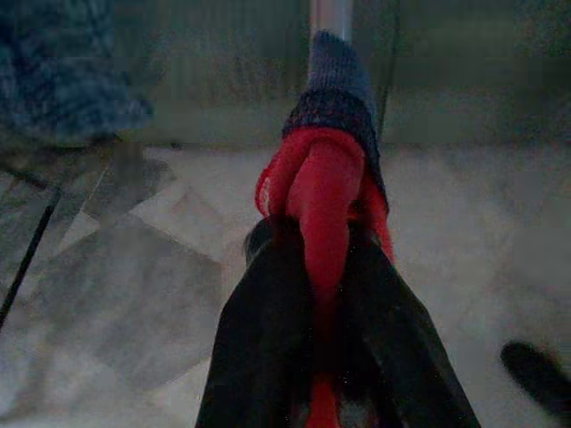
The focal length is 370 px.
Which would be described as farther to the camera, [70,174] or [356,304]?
[70,174]

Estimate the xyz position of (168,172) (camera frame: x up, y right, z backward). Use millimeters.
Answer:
(104, -299, -912)

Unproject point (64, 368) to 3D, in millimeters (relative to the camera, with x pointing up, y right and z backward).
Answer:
(-317, -455, -739)

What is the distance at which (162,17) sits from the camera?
525 millimetres

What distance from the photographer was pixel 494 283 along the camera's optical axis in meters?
0.65

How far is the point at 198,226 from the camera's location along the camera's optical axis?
82.9 centimetres

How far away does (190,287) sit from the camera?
76.6cm

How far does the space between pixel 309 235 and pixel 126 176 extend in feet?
3.18

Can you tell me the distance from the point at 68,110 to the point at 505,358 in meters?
0.74

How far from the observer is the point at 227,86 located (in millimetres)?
582

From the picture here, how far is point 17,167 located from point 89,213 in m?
0.30

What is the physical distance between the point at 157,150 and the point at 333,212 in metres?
0.96

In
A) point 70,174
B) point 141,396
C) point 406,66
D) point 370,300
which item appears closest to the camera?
point 370,300

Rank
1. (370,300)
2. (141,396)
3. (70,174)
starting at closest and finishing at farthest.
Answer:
(370,300), (141,396), (70,174)

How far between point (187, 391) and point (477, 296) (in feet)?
1.82

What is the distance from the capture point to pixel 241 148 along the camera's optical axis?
0.84 meters

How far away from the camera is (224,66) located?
0.55 meters

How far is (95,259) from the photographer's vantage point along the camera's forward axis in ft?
2.78

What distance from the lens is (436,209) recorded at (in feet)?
2.38

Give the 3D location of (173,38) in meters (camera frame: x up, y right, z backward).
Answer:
(0.260, -0.168, -0.535)

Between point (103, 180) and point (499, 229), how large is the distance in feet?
3.04
